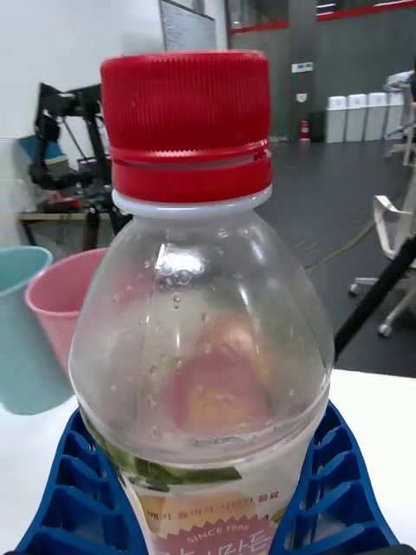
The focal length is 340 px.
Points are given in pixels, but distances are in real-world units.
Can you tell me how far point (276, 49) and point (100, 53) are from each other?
4.42 m

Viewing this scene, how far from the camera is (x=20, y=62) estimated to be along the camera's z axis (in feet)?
5.98

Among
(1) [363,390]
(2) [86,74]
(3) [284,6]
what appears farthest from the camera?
(3) [284,6]

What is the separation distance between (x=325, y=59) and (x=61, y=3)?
16.328ft

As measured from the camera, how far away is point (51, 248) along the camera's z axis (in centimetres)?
212.3

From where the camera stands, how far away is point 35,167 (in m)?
1.02

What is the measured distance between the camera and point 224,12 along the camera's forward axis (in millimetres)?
5567

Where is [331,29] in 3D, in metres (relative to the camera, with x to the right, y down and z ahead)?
(2.022, -4.030, 5.382)

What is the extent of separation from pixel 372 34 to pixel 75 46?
5.17 metres

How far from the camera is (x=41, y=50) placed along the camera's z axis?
1.96 meters

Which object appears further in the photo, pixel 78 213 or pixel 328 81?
pixel 328 81

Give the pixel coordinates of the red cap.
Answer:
(185, 120)

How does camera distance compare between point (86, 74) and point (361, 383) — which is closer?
point (361, 383)

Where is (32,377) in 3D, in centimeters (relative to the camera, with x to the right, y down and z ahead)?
(-25.7, 14.5, 50.0)

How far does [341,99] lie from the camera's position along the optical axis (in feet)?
18.30

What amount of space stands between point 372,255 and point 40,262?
2441mm

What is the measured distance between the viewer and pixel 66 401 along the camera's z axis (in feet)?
1.81

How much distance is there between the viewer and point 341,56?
5527 millimetres
